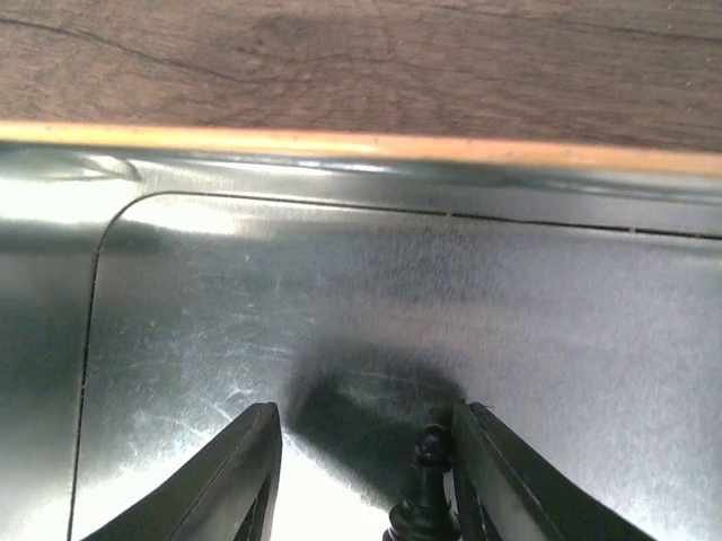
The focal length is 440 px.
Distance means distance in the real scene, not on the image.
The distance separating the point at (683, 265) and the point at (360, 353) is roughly 7.4 centimeters.
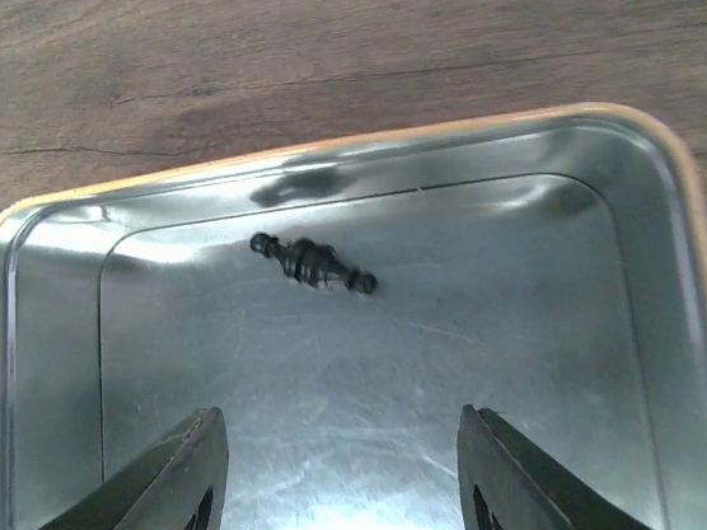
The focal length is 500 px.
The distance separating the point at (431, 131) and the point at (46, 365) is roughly 13.9 centimeters.
